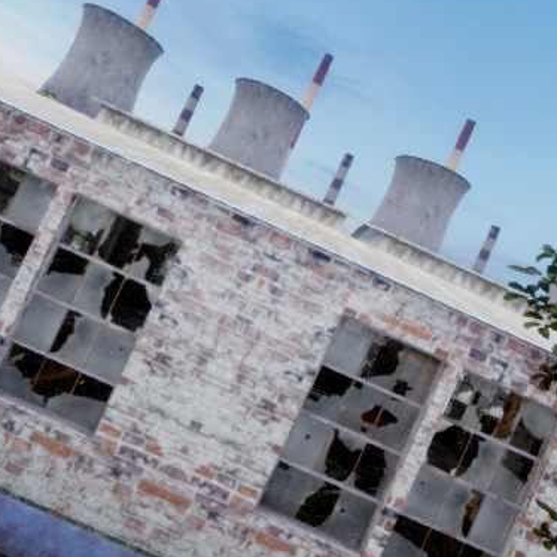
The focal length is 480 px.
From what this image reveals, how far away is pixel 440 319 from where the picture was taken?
22.9 ft

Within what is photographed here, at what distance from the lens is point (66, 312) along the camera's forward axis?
1547 cm

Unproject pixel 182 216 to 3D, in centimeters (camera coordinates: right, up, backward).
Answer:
(-138, 93, -704)

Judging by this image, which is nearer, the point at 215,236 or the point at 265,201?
the point at 215,236

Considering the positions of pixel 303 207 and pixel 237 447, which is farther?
pixel 303 207

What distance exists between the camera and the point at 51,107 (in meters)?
9.88

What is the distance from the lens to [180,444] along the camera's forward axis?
23.8 ft

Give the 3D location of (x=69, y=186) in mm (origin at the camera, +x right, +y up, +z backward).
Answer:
(-3013, 1356, -7080)

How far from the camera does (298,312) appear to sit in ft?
23.1

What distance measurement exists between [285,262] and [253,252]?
48cm

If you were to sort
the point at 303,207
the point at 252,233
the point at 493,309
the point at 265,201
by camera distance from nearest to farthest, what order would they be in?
1. the point at 252,233
2. the point at 493,309
3. the point at 265,201
4. the point at 303,207

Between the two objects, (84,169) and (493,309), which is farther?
(493,309)

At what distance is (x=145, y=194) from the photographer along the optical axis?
23.1 feet

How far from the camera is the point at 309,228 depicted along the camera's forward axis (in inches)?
357

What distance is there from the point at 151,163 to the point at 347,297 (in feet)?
12.5

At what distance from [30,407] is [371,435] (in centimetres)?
1187

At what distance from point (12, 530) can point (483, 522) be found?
29.6 ft

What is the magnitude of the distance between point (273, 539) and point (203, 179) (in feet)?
20.4

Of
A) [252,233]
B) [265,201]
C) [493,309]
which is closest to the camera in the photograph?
[252,233]

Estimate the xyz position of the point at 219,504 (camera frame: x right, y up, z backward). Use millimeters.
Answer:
(-820, -3239, -7280)

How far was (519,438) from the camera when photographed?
33.0 ft

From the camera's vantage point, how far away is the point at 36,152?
7067mm

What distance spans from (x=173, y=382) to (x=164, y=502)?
174 cm
